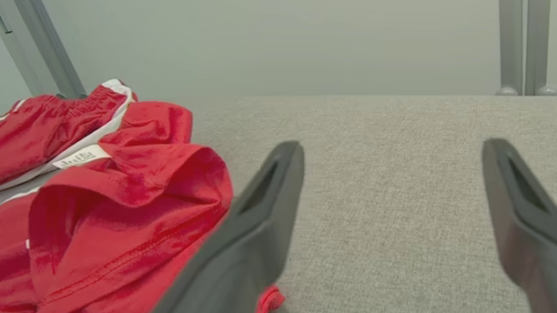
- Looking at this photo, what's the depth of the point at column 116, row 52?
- About 1.074 metres
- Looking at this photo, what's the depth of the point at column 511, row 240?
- About 0.079 metres
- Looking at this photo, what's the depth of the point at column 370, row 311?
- About 0.249 metres
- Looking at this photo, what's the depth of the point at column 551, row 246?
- About 0.071 metres
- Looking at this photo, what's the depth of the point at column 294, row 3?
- About 0.801 metres
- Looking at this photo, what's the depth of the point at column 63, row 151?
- About 0.517 metres
